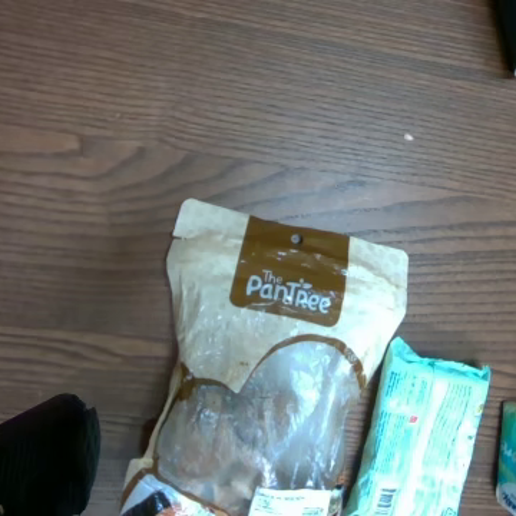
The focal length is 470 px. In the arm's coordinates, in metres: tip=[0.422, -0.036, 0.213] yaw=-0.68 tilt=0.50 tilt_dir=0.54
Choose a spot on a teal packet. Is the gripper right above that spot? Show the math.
Teal packet: at (432, 396)
Where the gripper would land: (254, 318)
Gap right in the image ~ 0.116 m
Gap up in the image ~ -0.053 m
Image right, in the arm's axes = (cos(yaw), sin(yaw)) = (cos(-0.68), sin(-0.68)) = (0.778, -0.629)
Image up, in the arm's axes = (-sin(yaw), cos(yaw)) = (0.629, 0.778)
Move = gap right * image right + gap up * image up = 0.116 * (0.778, -0.629) + (-0.053) * (0.629, 0.778) = (0.057, -0.114) m
New position = tip + move = (0.422, -0.036) + (0.057, -0.114) = (0.479, -0.150) m
Length of the move = sqrt(0.057**2 + (-0.114)**2) = 0.127 m
Lined up (within 0.02 m)? 0.127 >= 0.02, so no
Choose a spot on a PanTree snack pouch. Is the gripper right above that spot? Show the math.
PanTree snack pouch: at (291, 293)
Where the gripper would land: (254, 318)
Gap right in the image ~ 0.023 m
Gap up in the image ~ 0.015 m
Image right, in the arm's axes = (cos(yaw), sin(yaw)) = (cos(-0.68), sin(-0.68)) = (0.778, -0.629)
Image up, in the arm's axes = (-sin(yaw), cos(yaw)) = (0.629, 0.778)
Move = gap right * image right + gap up * image up = 0.023 * (0.778, -0.629) + 0.015 * (0.629, 0.778) = (0.027, -0.003) m
New position = tip + move = (0.422, -0.036) + (0.027, -0.003) = (0.449, -0.039) m
Length of the move = sqrt(0.027**2 + (-0.003)**2) = 0.027 m
Lined up (within 0.02 m)? 0.027 >= 0.02, so no
